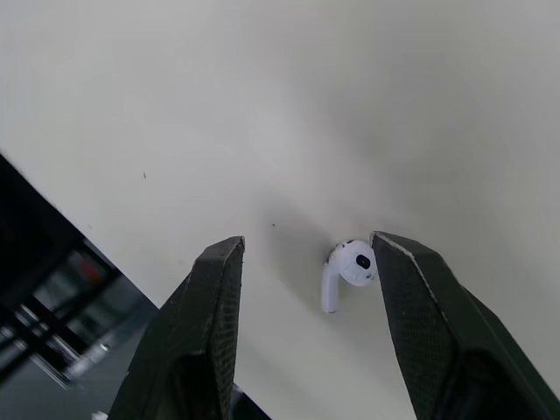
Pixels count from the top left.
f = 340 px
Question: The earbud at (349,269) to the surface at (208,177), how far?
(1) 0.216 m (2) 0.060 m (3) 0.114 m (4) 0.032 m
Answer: (2)

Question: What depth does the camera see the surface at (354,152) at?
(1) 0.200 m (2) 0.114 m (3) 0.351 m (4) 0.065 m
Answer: (2)

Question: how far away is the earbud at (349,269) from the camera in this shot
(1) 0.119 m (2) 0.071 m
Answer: (1)

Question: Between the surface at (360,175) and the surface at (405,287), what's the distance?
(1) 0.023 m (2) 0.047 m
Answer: (2)

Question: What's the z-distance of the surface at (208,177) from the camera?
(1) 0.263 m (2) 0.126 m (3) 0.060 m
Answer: (2)

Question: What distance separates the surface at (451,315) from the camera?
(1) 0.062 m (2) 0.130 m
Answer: (1)

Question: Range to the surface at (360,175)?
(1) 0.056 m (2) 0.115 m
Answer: (2)

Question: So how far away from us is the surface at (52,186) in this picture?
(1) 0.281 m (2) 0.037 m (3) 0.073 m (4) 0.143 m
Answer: (4)

